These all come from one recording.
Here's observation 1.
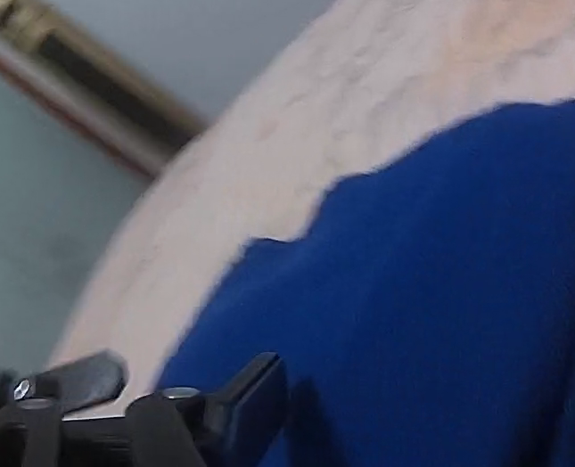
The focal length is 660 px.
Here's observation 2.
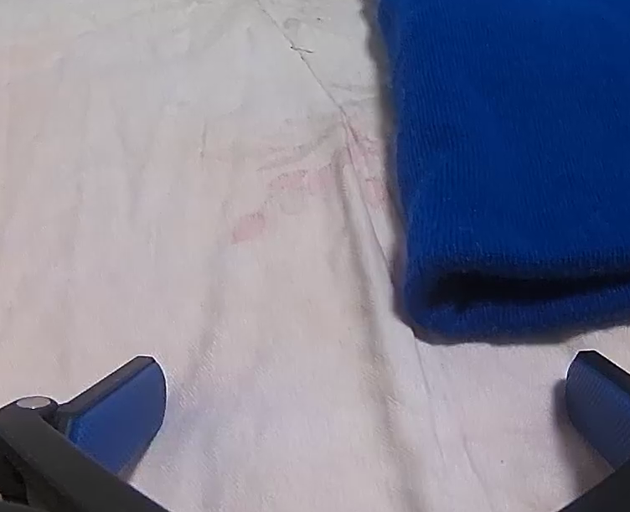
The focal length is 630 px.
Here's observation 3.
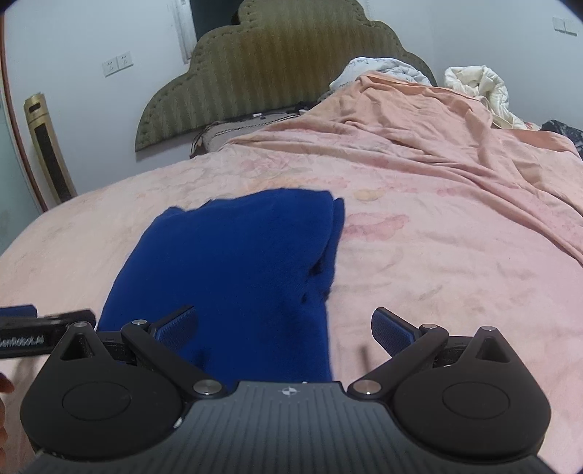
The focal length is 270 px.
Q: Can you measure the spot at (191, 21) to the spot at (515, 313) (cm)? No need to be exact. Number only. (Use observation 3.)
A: 171
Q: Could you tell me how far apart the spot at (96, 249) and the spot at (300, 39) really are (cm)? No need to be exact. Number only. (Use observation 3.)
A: 151
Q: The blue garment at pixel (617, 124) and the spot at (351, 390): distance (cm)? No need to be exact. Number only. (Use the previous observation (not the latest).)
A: 12
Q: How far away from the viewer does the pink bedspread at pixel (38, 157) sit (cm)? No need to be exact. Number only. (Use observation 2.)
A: 23
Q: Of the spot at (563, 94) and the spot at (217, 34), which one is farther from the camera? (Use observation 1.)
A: spot at (217, 34)
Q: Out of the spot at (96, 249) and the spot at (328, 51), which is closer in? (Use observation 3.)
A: spot at (96, 249)
